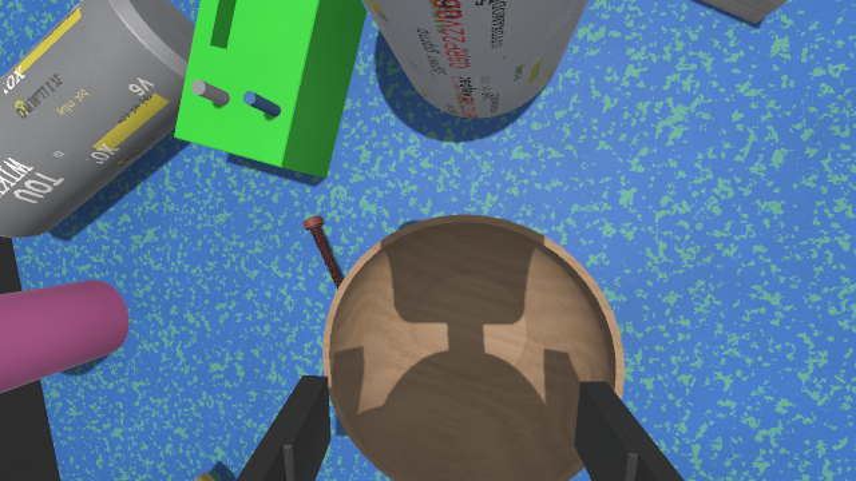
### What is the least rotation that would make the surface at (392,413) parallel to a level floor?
Around 60 degrees

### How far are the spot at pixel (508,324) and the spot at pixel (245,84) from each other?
Around 5.9 inches

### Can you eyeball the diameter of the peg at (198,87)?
Around 0.2 inches

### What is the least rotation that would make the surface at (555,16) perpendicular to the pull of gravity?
Around 90 degrees

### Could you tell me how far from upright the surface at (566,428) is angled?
Around 20 degrees

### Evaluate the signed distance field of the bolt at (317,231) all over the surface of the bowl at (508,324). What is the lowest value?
Around 0.8 inches

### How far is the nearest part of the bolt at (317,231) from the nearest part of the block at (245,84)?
Around 0.7 inches

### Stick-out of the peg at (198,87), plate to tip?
Around 0.5 inches

